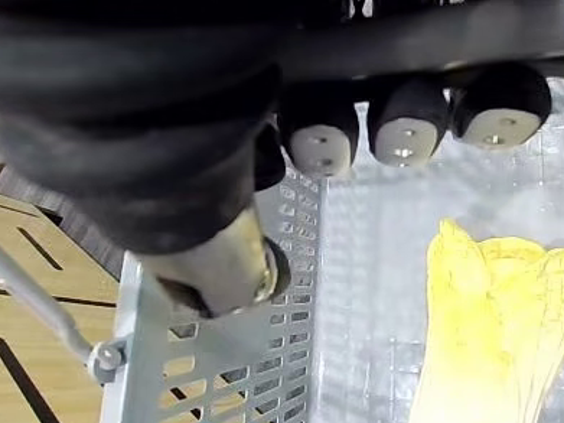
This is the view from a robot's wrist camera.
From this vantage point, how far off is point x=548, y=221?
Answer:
11.4 in
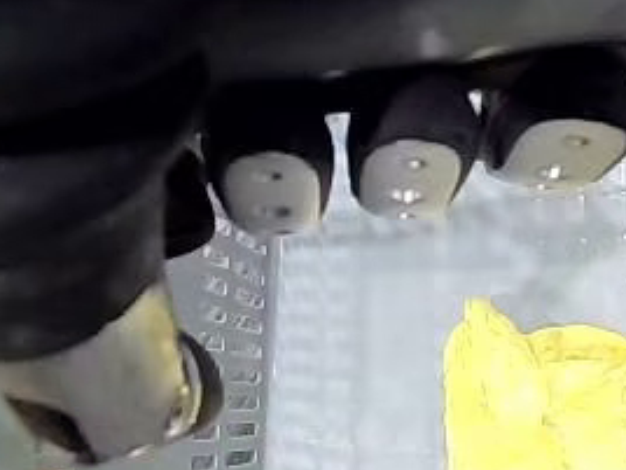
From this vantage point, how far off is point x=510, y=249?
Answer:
13.5 in
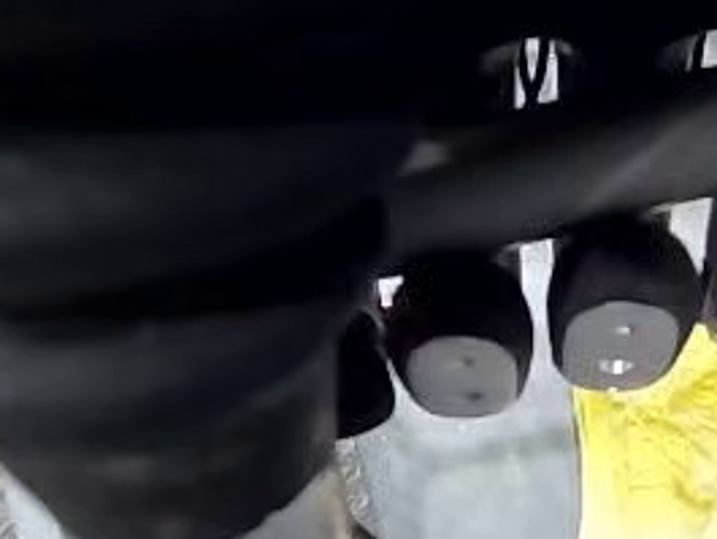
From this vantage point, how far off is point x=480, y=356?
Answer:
3.8 in
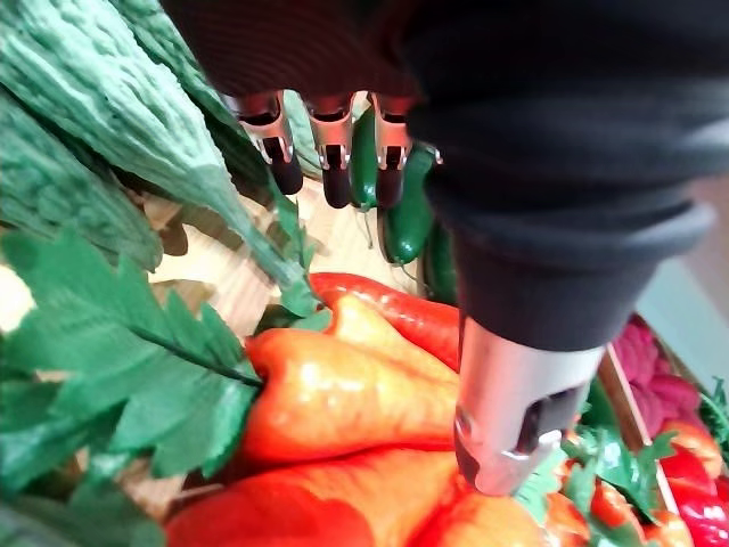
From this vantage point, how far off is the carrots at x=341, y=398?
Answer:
4.3 in
